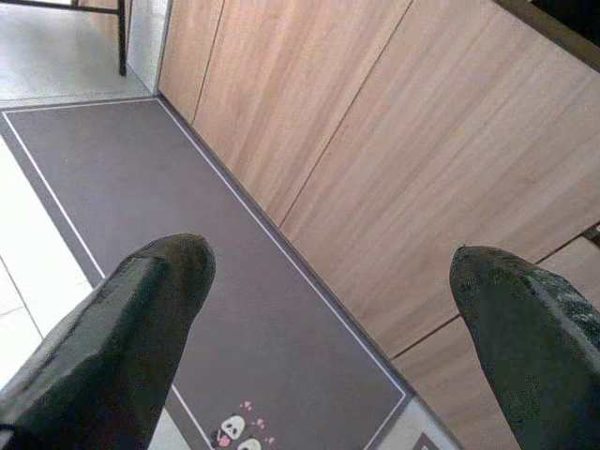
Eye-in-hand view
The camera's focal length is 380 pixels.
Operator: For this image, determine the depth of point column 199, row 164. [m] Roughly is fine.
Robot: 1.17
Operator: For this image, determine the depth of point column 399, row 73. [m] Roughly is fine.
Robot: 0.73
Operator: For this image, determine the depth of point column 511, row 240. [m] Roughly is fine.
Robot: 0.69
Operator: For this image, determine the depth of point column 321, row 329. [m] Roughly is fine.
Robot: 0.99
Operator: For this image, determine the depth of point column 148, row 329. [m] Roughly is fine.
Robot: 0.07
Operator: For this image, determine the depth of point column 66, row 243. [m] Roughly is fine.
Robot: 0.86
